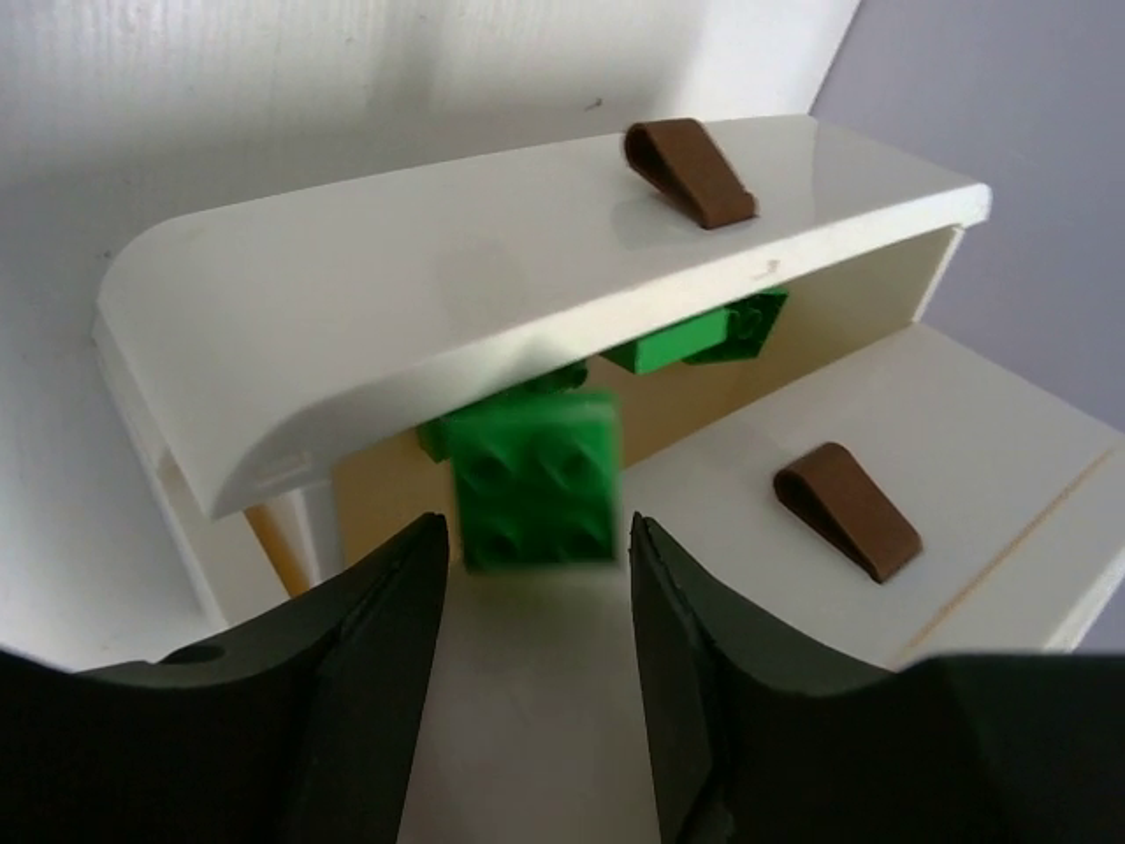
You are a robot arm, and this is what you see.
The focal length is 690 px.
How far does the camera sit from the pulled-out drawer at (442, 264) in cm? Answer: 14.5
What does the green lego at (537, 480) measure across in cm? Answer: 3.3
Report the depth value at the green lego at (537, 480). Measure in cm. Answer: 13.9
